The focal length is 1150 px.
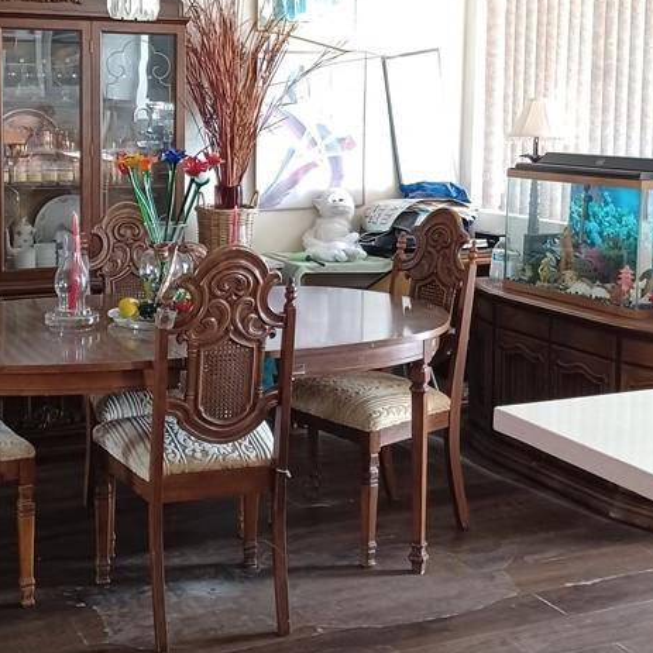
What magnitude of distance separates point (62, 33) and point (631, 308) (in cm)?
238

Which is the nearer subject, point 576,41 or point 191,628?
point 191,628

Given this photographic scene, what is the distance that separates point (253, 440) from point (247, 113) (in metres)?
2.18

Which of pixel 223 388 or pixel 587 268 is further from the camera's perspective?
pixel 587 268

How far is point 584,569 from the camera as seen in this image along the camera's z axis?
363 centimetres

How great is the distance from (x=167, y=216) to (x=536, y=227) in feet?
4.92

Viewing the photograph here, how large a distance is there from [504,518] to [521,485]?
0.39m

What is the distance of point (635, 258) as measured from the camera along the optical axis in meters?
4.16

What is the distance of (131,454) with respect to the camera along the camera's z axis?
3136 millimetres

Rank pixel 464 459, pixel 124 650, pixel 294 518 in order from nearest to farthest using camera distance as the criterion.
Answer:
pixel 124 650
pixel 294 518
pixel 464 459

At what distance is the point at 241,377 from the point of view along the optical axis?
3.04 m

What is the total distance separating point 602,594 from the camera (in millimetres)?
3448

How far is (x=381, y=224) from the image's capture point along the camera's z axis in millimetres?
5269

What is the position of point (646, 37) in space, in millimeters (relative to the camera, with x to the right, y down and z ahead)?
(1265, -1144, 4547)

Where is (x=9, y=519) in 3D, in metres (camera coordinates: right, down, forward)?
(-1.06, 0.64, 3.88)

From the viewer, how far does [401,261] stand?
4.18m

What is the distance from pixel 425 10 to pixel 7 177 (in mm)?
2238

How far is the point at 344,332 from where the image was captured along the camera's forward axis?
11.3ft

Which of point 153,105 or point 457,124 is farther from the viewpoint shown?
point 457,124

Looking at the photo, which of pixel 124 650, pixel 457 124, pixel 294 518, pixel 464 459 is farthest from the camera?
pixel 457 124

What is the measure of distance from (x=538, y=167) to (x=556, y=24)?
2.83 feet

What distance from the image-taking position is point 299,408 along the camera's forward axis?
3.74 metres

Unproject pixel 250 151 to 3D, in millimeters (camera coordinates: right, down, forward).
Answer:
(-332, -763, 4980)
